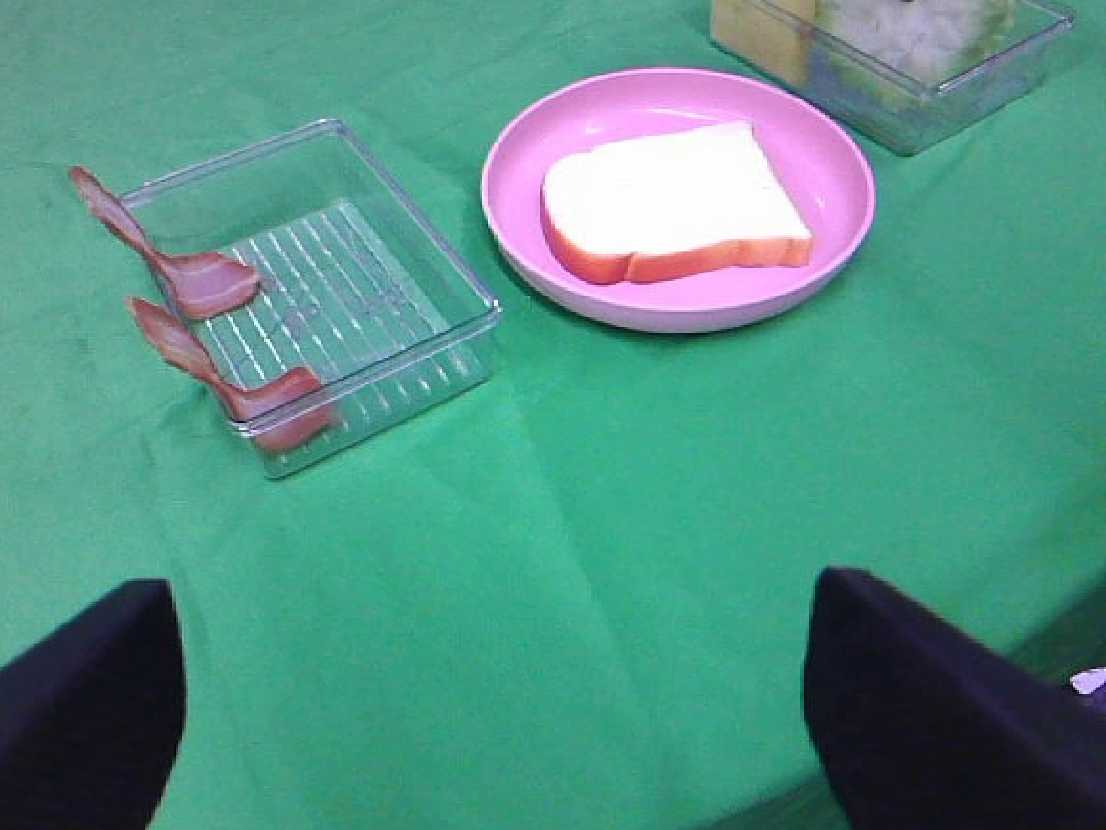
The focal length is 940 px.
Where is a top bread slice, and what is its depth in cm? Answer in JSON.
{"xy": [682, 203], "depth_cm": 50.6}
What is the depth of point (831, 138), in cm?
53.3
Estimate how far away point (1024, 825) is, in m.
0.077
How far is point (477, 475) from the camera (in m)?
0.432
